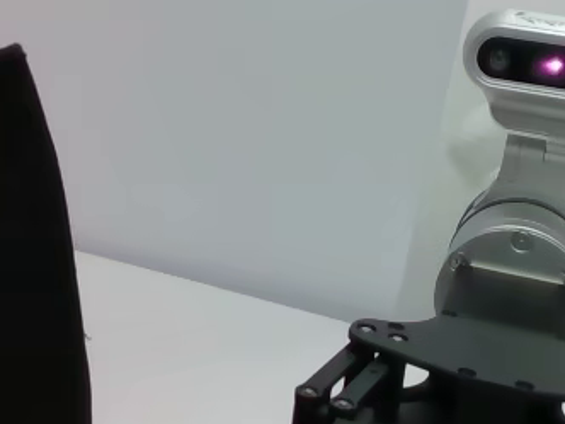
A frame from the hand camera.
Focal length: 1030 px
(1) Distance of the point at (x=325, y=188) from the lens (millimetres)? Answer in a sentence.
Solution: The point at (x=325, y=188) lies at roughly 866 mm from the camera.
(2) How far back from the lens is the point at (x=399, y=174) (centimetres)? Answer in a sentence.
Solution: Seen from the camera, the point at (x=399, y=174) lies at a depth of 85.8 cm.
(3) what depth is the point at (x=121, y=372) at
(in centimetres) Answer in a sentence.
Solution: Along the camera's viewing axis, the point at (x=121, y=372) is 63.5 cm out.
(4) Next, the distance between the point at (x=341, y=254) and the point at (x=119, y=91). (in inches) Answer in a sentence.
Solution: A string stretched from the point at (x=341, y=254) to the point at (x=119, y=91) would measure 9.2 in.
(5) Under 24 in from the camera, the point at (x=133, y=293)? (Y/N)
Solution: N
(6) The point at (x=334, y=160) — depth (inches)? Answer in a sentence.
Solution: Measured from the camera, the point at (x=334, y=160) is 34.0 in away.
